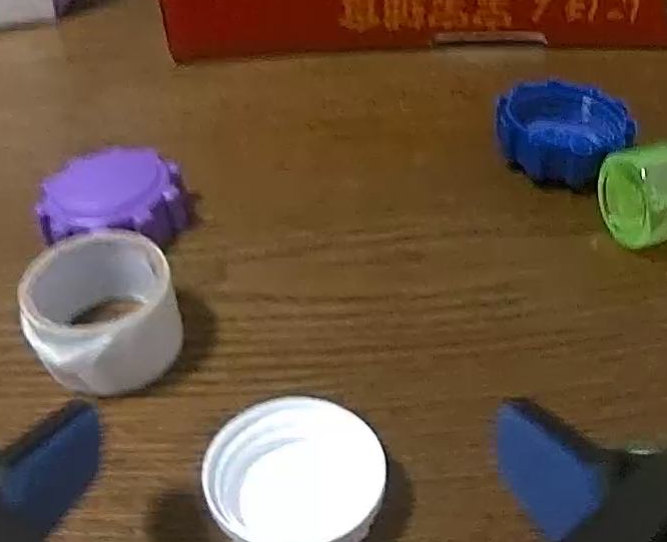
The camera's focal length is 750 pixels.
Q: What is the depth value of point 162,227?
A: 25.0 cm
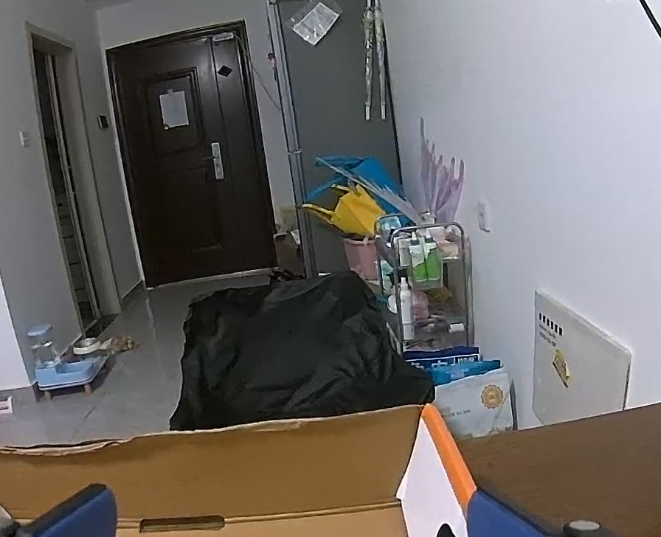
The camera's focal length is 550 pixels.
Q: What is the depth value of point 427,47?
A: 195.1 cm
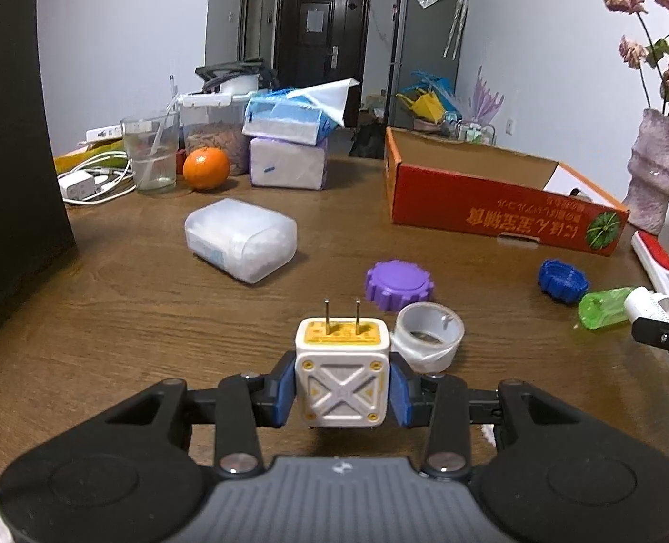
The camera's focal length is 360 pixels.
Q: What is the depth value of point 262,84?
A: 49.1 cm
